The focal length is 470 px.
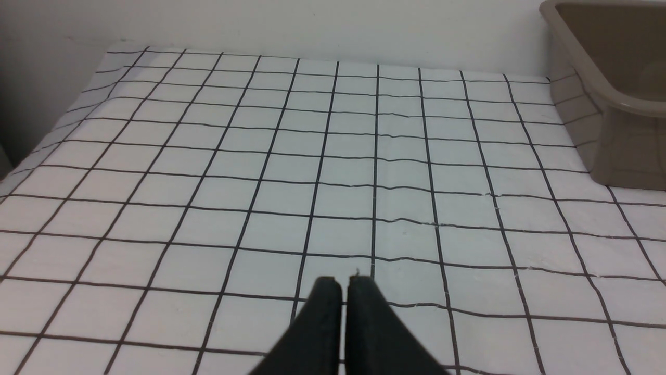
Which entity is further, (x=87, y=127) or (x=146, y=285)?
(x=87, y=127)

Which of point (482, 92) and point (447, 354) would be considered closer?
point (447, 354)

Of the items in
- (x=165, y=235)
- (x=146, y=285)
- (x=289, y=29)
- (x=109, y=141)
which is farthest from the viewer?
(x=289, y=29)

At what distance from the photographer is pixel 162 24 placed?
518mm

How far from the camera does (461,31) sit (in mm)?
485

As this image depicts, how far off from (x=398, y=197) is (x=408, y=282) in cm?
8.0

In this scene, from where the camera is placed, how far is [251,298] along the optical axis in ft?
0.912

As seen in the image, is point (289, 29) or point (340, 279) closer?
point (340, 279)

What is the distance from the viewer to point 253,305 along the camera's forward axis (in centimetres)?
27.4

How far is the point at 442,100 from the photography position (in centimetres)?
46.3

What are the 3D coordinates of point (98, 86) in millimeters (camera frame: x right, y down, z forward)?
(-235, -106, 469)

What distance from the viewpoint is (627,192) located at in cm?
36.0

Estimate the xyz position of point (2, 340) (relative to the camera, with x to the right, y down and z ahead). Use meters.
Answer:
(-0.177, 0.078, 0.250)

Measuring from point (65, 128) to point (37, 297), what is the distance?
18.9cm

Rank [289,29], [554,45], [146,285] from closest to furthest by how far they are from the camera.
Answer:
[146,285] < [554,45] < [289,29]

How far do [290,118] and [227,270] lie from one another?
0.597 feet

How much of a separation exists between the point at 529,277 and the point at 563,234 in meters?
0.054

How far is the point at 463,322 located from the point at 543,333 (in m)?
0.044

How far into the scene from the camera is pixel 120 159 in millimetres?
378

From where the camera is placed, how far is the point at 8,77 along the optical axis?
0.584 metres

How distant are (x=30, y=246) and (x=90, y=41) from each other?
0.327m

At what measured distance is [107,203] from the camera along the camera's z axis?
1.105ft

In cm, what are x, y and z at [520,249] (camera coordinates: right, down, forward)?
(12.2, 3.7, 31.1)
